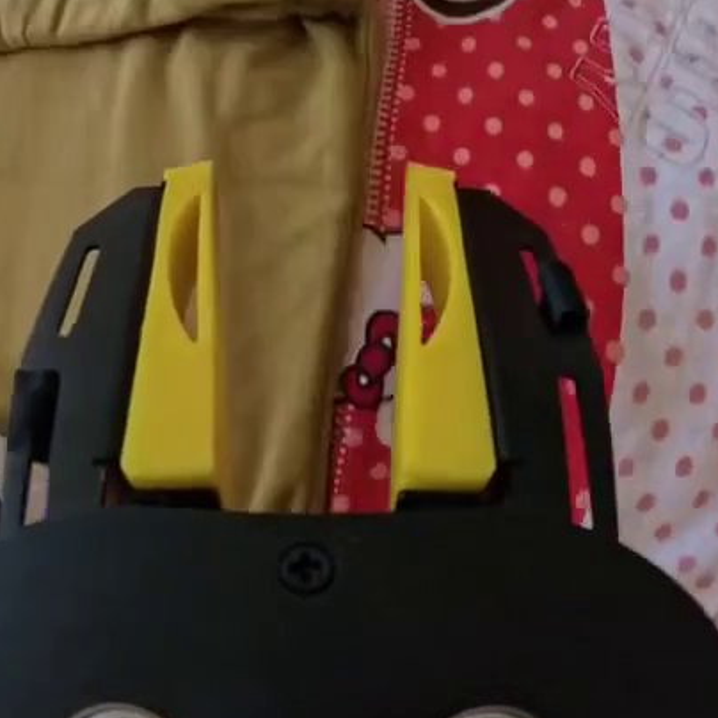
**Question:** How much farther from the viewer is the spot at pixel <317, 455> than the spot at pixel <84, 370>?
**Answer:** 14.1 cm

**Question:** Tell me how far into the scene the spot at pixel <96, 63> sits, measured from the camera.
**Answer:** 22.7 cm

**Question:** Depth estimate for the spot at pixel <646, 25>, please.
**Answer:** 17.9 cm

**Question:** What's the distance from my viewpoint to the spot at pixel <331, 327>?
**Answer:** 20.2 cm

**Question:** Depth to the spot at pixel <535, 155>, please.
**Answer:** 19.3 cm

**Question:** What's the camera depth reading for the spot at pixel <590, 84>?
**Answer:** 18.7 cm

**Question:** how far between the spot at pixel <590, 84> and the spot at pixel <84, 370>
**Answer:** 22.4 cm

